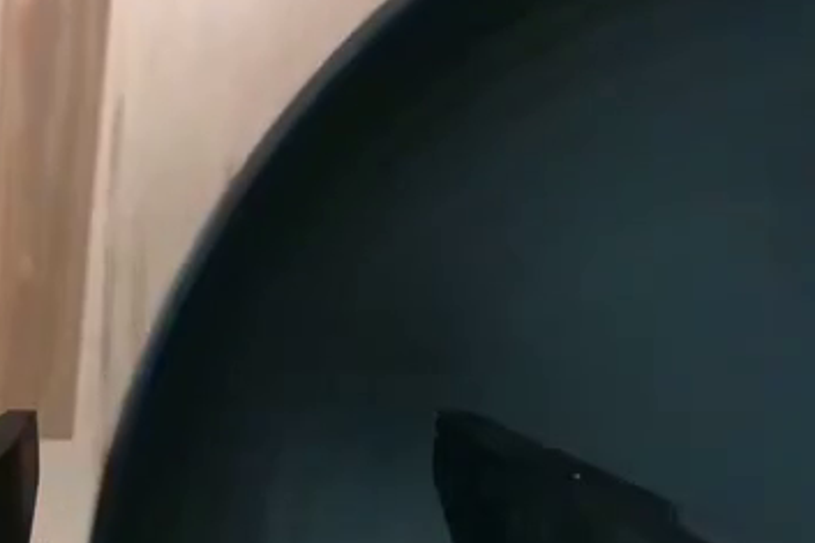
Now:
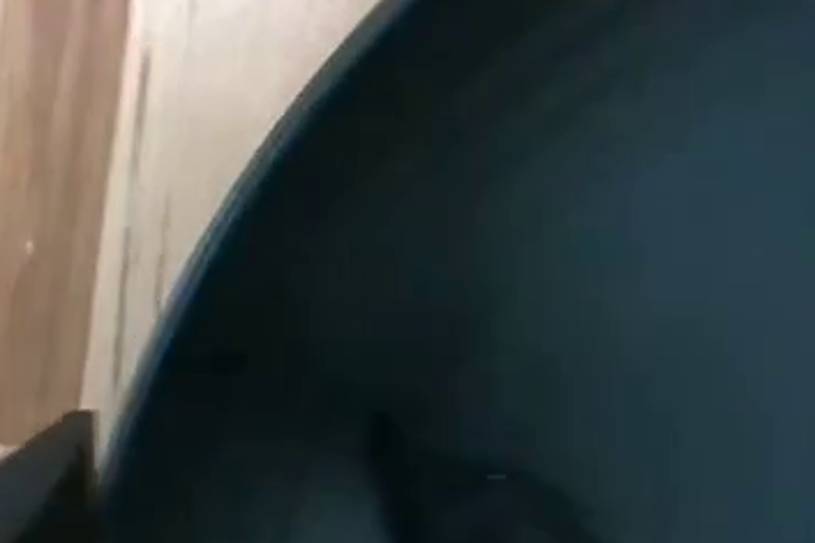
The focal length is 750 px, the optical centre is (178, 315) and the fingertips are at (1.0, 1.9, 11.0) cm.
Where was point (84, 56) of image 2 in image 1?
[69, 102]
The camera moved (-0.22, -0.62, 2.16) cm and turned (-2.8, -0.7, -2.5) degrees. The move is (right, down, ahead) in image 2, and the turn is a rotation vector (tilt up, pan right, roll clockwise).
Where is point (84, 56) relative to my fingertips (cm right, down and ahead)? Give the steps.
Same point in image 1: (69, 102)
Lens distortion: small
Corrected for the turn = (69, 102) rotated by (2.8, 0.7, 2.5) degrees = (87, 58)
Disparity in x = 87 - 84 = 3 px, too small to triangulate
Estimated depth ≈ 10.9 cm
Right of the camera = (x - centre x) × depth / focal length = (84 - 178) × 10.9 / 750 = -1.4 cm
Down from the camera = (y - centre y) × depth / focal length = (56 - 315) × 10.9 / 750 = -3.8 cm
Offset = (right, down, depth) - fingertips = (-1.4, -3.8, 10.9) - (1.0, 1.9, 11.0) = (-2.4, -5.7, -0.1) cm
Between the fingers? no
